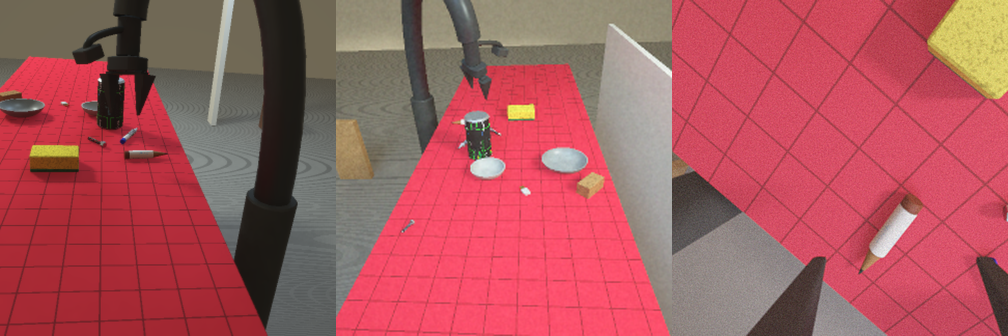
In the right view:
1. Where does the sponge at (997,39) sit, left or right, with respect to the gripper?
Right.
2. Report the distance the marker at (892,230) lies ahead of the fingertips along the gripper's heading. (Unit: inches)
3.0 inches.
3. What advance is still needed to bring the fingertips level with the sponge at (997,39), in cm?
7.7 centimeters.
